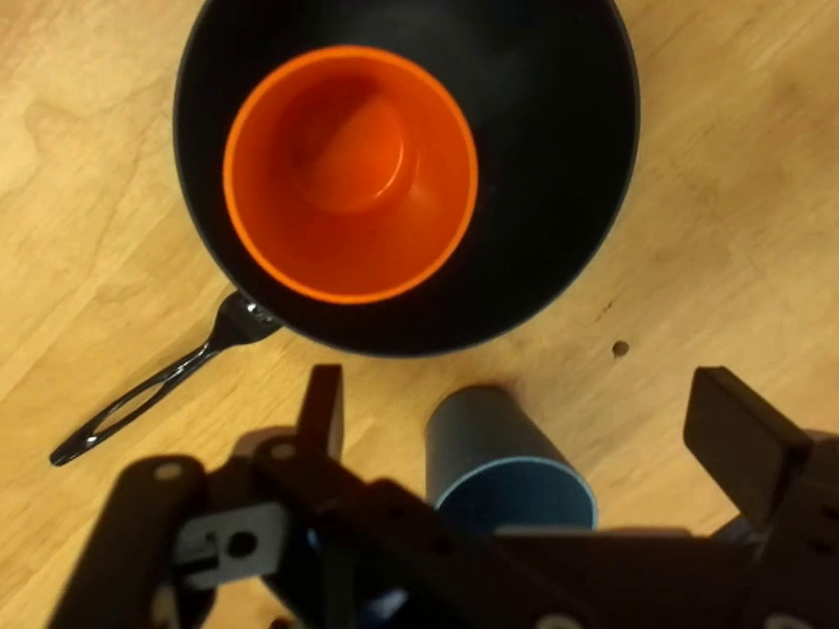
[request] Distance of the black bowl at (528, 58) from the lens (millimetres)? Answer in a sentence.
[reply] The depth of the black bowl at (528, 58) is 268 mm.
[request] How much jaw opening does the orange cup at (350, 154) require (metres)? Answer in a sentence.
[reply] The orange cup at (350, 154) has a width of 0.076 m.
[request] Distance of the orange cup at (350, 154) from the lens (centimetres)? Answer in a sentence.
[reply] Measured from the camera, the orange cup at (350, 154) is 27.7 cm away.
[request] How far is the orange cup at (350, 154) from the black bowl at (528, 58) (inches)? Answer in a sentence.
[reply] The estimated distance from the black bowl at (528, 58) to the orange cup at (350, 154) is 3.3 in.
